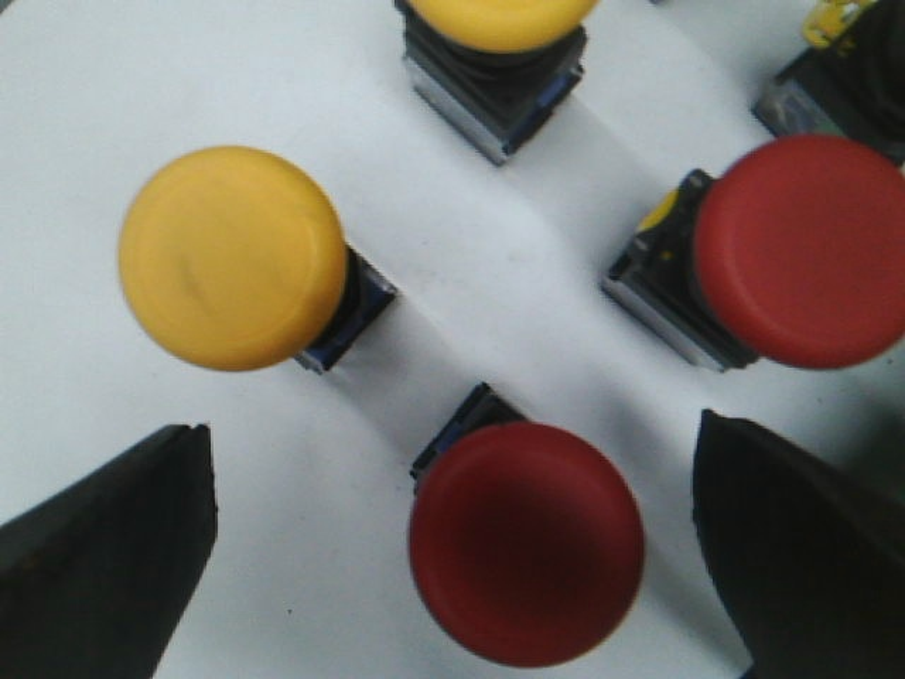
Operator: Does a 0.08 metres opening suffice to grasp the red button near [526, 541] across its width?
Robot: Yes
